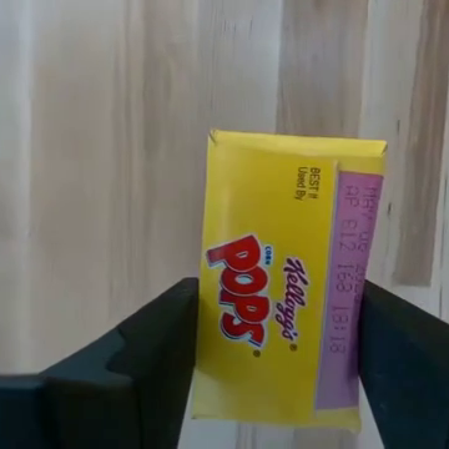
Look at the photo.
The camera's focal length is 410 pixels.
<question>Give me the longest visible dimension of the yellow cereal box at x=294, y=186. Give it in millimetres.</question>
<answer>67 mm</answer>
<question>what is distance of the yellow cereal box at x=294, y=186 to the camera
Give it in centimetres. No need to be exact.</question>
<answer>9 cm</answer>
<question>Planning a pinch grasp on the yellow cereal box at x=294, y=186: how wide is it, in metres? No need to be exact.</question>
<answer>0.04 m</answer>
